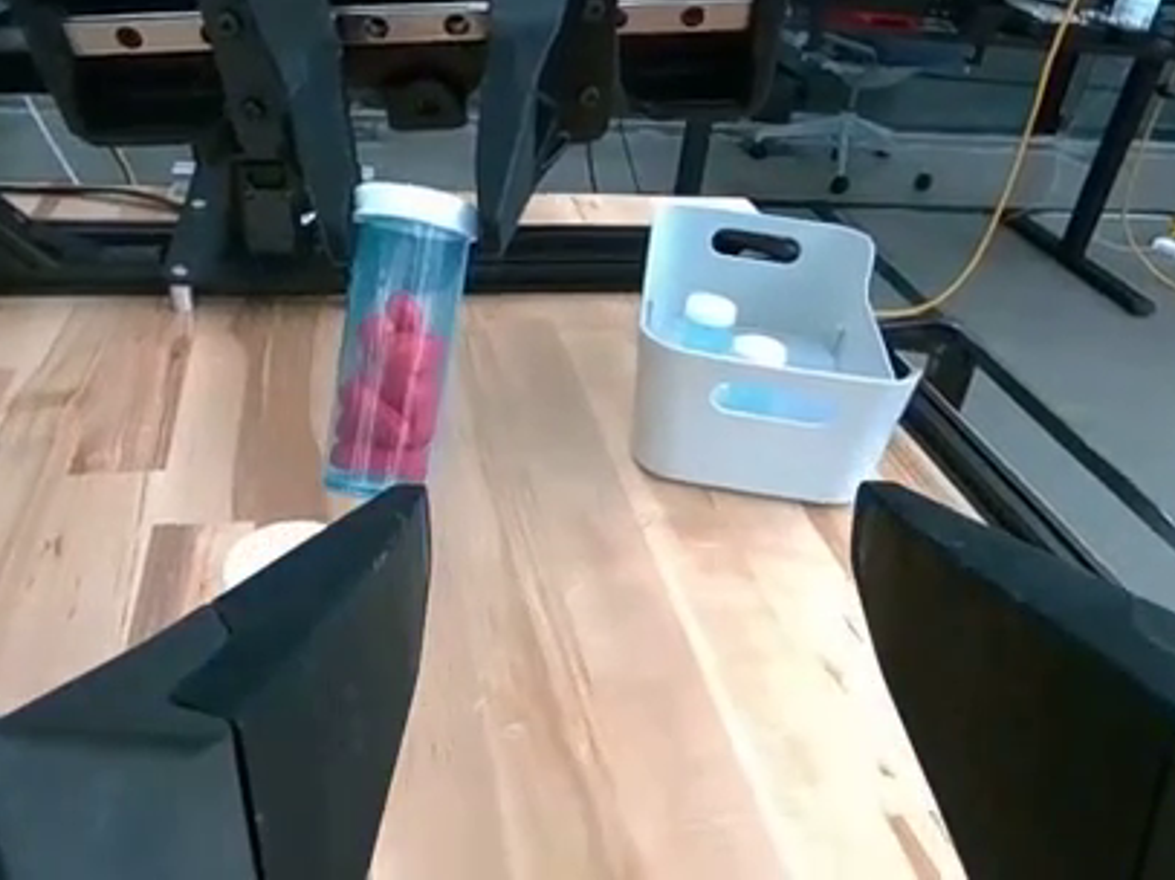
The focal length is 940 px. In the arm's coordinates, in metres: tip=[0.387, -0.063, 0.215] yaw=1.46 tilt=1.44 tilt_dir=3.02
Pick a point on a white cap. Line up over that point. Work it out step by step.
White cap: pixel (710, 311)
Spot straight below the gripper: below the picture
Offset right in the picture ≈ 0.082 m
Offset up in the picture ≈ 0.383 m
Picture right, in the arm's axes = (cos(yaw), sin(yaw)) = (cos(1.46), sin(1.46)) = (0.111, 0.994)
Picture up, in the arm's axes = (-sin(yaw), cos(yaw)) = (-0.994, 0.111)
Move = offset right * picture right + offset up * picture up = 0.082 * (0.111, 0.994) + 0.383 * (-0.994, 0.111) = (-0.372, 0.124) m
Goal = tip + move = (0.387, -0.063) + (-0.372, 0.124) = (0.015, 0.061) m
Length of the move = sqrt((-0.372)^2 + 0.124^2) = 0.392 m
Lined up to begin with (within 0.02 m)? 0.392 >= 0.02, so no
